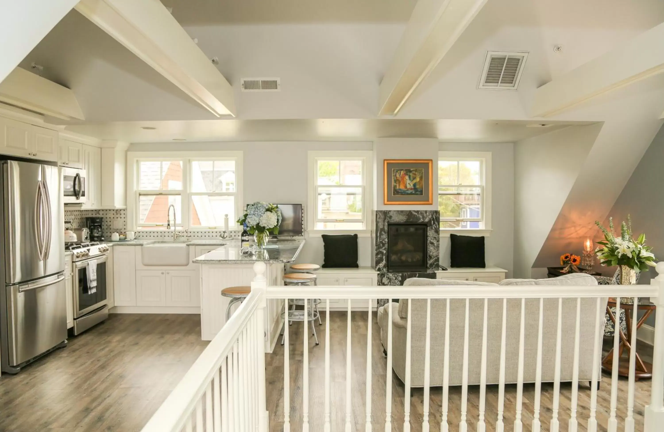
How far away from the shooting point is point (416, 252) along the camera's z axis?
6000 mm

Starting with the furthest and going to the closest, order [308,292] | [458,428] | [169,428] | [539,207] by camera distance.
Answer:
[539,207] → [458,428] → [308,292] → [169,428]

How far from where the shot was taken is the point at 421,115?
4176mm

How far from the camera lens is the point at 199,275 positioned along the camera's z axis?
18.7ft

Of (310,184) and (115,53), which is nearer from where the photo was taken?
(115,53)

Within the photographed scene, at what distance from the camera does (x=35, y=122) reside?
4102 millimetres

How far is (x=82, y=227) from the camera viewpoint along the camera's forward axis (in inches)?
232

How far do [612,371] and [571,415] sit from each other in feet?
1.22

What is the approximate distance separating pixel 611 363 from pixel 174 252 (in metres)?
5.08

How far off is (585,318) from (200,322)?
13.9 feet

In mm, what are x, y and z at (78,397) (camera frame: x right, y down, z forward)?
(-1990, 1426, 3271)

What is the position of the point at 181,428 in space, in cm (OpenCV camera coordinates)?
(-34, 48, 93)

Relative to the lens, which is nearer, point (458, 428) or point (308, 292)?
point (308, 292)

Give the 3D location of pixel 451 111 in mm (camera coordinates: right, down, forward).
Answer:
(1197, -1042, 4168)

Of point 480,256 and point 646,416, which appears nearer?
point 646,416

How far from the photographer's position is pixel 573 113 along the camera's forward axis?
411 centimetres

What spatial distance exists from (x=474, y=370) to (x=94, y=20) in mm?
3361

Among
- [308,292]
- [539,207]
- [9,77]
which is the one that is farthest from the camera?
[539,207]

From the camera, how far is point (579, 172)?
4.61 metres

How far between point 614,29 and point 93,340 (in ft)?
20.0

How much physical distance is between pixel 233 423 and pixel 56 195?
386 cm

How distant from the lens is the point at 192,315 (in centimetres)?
570

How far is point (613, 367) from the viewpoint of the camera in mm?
2258
